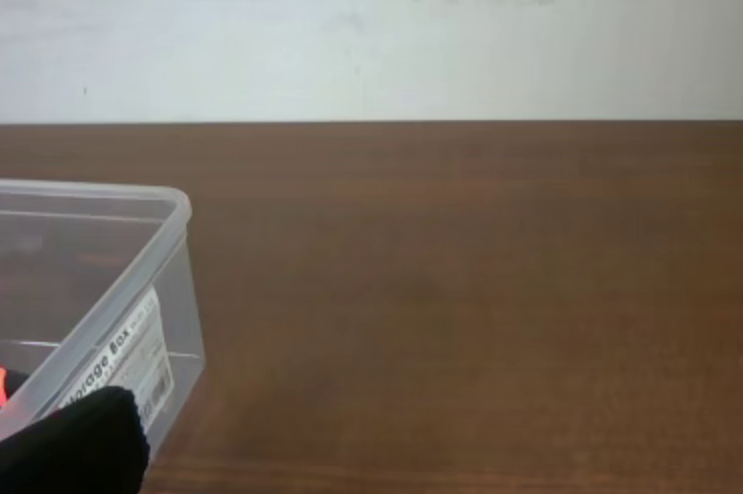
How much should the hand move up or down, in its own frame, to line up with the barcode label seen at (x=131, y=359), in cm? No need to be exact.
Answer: Move 10 cm down.
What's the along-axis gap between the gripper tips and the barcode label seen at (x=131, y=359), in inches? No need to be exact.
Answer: Looks like 5 in.
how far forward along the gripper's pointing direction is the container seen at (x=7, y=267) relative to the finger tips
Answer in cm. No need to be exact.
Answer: Around 21 cm to go.
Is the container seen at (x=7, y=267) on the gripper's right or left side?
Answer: Hmm, left.
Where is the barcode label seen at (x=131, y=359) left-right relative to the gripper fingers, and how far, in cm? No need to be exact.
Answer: Looks like 13 cm left.
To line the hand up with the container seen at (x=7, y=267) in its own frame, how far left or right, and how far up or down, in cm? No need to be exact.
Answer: Move 23 cm left and 11 cm down.
